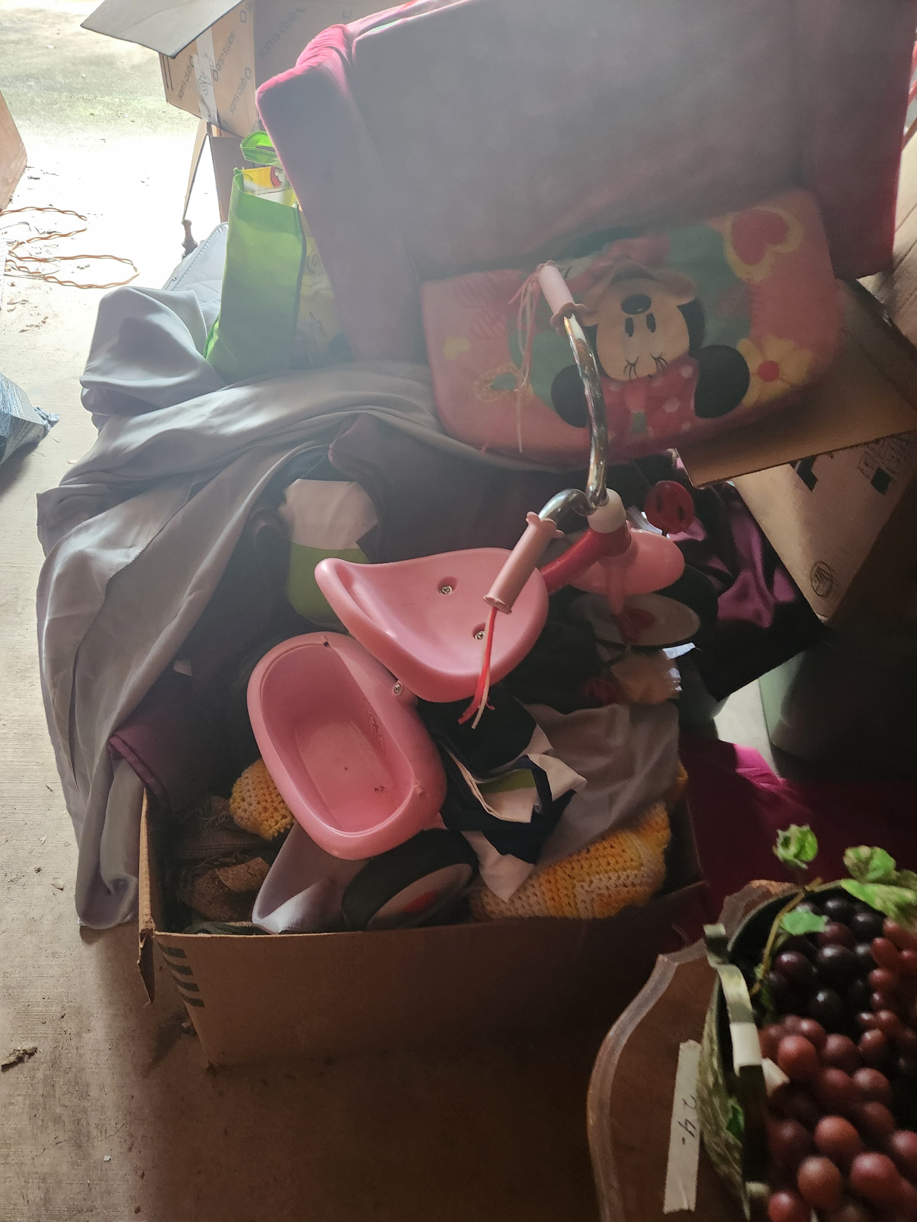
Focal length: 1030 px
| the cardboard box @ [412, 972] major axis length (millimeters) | 502 |
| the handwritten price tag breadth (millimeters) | 20 |
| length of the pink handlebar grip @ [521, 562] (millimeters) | 77 |
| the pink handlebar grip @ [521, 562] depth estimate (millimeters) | 778 |
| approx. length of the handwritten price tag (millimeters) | 112 |
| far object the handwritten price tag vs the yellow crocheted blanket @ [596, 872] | yellow crocheted blanket |
